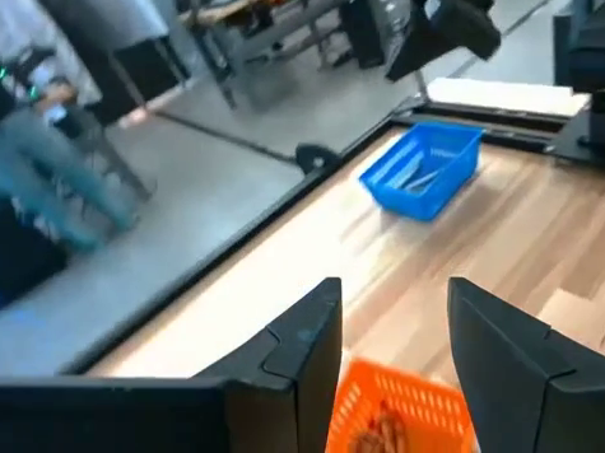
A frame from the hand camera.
<question>Which is the far one, the orange basket @ <428, 404> or the blue basket @ <417, 174>?</question>
<answer>The blue basket</answer>
<question>How far apart, point to point, are the orange basket @ <428, 404> and the blue basket @ <417, 174>? Use mm.</question>
<answer>376 mm</answer>
<question>Planning a pinch grasp on the blue basket @ <417, 174>: how wide is it? Use mm.</question>
<answer>161 mm</answer>
